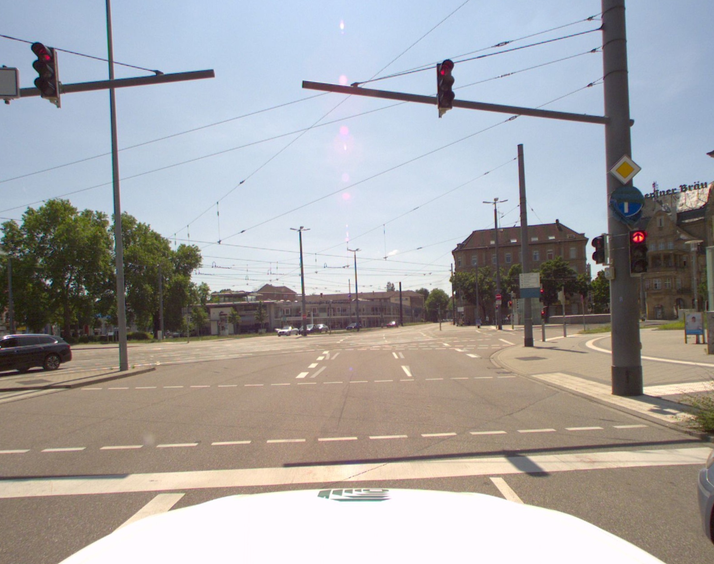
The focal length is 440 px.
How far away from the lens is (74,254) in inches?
2192

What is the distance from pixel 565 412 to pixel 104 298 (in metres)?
69.0

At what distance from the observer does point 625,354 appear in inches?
601

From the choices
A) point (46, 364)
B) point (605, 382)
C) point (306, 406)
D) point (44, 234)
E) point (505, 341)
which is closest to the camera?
point (306, 406)

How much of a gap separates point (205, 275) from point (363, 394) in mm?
24685

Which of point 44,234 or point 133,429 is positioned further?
point 44,234

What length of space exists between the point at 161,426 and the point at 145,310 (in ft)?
218

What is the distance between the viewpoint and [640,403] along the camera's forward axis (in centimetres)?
758

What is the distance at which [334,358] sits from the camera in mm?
18870

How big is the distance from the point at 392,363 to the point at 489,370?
161 inches

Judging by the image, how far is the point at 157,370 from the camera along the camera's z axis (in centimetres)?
1538

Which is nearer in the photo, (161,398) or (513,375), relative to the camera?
(161,398)

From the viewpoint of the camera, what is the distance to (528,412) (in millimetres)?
7221

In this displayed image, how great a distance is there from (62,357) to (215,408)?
1308 centimetres

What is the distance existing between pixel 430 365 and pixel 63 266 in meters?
59.8

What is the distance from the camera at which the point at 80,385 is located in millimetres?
11179

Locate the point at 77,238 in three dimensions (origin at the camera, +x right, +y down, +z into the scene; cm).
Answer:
(-3491, -517, 5448)

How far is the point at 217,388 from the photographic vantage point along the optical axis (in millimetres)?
10731

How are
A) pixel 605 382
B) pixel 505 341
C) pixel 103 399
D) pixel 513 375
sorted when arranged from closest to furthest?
pixel 103 399
pixel 605 382
pixel 513 375
pixel 505 341

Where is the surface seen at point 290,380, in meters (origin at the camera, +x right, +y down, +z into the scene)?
(-1.90, 2.79, 12.22)

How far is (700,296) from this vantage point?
17942mm

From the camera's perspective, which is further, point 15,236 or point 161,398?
point 15,236

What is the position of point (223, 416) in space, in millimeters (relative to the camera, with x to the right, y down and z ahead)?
(-2276, 2276, 7169)
